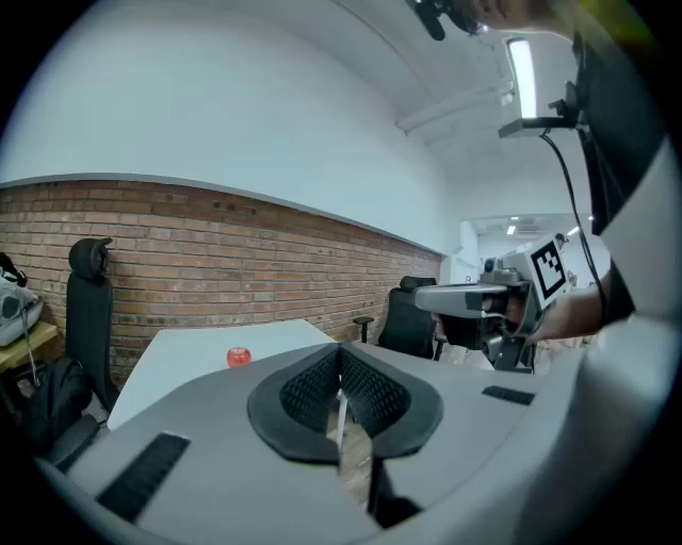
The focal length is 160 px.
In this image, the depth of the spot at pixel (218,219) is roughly 663 millimetres.
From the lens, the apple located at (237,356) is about 404 millimetres away.
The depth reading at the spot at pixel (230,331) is 676 millimetres.
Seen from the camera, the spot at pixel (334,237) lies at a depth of 1119 millimetres.
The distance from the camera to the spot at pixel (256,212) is 779 millimetres.
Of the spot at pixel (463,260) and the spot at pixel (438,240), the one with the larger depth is the spot at pixel (463,260).
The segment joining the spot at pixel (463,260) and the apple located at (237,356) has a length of 4659 millimetres.
